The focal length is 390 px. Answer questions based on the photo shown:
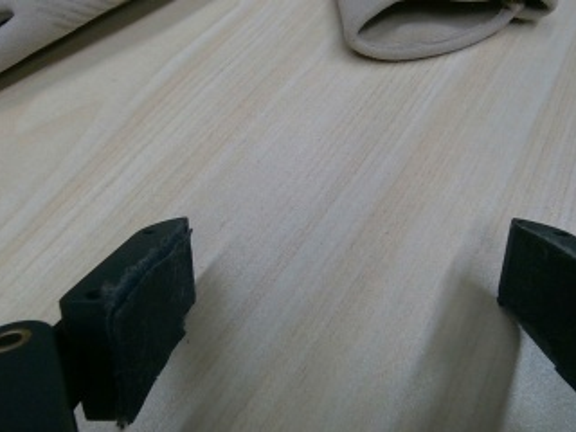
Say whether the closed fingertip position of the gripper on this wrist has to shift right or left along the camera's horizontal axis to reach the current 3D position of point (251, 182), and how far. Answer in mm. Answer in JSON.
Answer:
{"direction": "left", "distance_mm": 28}

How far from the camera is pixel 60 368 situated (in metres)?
0.053

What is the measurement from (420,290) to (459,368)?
21mm

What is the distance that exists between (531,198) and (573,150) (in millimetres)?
26

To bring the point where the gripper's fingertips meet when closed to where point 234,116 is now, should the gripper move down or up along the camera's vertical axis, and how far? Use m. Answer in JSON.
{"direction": "up", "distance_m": 0.042}

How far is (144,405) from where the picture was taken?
0.094 m

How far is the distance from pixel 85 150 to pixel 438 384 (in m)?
0.125

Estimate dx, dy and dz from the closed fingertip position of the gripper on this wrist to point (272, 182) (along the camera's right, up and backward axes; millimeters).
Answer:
(-22, 18, -9)

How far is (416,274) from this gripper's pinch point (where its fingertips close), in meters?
0.022

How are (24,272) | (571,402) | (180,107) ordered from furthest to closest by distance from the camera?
(180,107)
(24,272)
(571,402)

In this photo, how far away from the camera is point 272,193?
11.9 cm

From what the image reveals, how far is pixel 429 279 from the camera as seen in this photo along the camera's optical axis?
0.341ft

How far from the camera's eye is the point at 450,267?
0.105 m

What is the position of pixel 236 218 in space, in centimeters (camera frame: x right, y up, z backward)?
(-1.5, -0.1, -11.6)

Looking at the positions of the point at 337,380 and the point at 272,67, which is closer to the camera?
the point at 337,380

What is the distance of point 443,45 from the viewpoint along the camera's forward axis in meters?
0.145

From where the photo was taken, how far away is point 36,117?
138 mm

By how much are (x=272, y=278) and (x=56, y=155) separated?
0.270 feet

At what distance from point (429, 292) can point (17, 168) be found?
131 mm

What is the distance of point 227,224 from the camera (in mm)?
116

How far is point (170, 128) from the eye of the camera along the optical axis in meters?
0.133

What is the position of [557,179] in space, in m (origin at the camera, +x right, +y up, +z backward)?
(0.084, 0.012, -0.116)

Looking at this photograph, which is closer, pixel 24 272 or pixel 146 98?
pixel 24 272

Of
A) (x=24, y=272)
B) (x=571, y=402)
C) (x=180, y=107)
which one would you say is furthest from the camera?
(x=180, y=107)

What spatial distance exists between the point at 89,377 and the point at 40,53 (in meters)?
0.140

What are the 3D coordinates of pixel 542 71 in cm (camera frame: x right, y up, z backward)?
(9.4, 5.3, -13.7)
